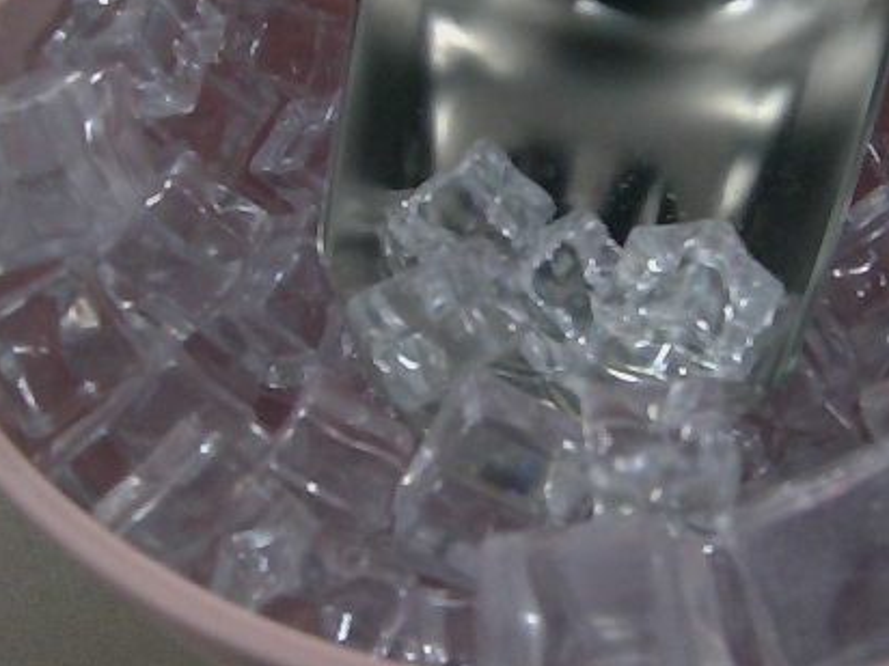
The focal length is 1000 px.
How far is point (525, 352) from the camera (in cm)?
17.5
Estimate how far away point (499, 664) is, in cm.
11.9
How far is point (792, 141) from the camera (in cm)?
19.4
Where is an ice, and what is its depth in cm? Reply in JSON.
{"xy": [603, 604], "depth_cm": 12.4}
